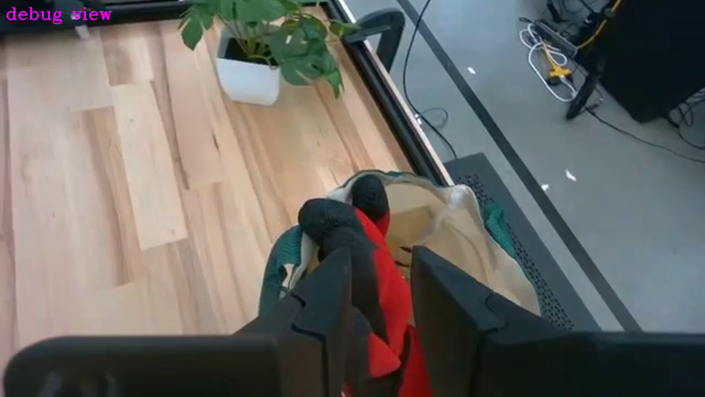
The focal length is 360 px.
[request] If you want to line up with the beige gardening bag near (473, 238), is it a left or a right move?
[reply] right
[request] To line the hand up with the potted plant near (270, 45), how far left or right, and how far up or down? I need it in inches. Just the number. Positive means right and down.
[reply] [-3.3, -2.9]
